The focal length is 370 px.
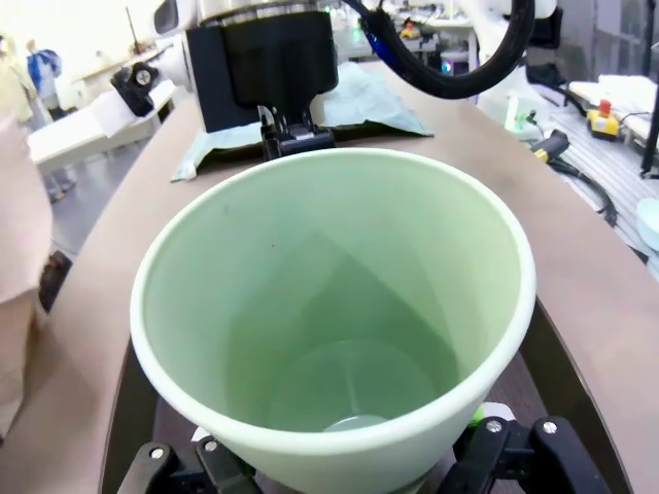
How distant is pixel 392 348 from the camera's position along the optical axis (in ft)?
0.502

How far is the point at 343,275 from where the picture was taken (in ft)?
0.465

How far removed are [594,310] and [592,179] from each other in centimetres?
54.5

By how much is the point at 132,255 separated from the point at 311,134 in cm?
27.7

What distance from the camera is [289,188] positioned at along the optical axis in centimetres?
12.4

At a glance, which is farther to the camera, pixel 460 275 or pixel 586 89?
pixel 586 89

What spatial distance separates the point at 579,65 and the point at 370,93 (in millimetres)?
3585

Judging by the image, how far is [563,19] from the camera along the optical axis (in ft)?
8.499

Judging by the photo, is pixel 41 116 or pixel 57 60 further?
pixel 57 60

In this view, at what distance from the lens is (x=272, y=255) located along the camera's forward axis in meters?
0.131

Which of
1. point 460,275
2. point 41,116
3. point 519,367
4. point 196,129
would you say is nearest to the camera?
point 460,275

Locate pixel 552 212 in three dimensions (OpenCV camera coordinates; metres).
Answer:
(0.231, -0.041, 0.337)

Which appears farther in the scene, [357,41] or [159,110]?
[357,41]

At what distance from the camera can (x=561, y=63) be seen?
9.389 feet

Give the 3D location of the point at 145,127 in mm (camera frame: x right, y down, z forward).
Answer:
(-541, -374, 983)

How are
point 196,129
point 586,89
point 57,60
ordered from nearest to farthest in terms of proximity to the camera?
1. point 196,129
2. point 586,89
3. point 57,60

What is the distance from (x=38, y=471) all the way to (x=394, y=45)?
411 mm

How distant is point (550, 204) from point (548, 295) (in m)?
0.136

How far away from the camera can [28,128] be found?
255.8cm

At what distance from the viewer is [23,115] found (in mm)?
2459

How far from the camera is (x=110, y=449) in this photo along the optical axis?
6.94 inches

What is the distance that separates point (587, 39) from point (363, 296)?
157.80 inches

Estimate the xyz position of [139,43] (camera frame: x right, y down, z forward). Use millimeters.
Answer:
(-2396, -2662, 3829)
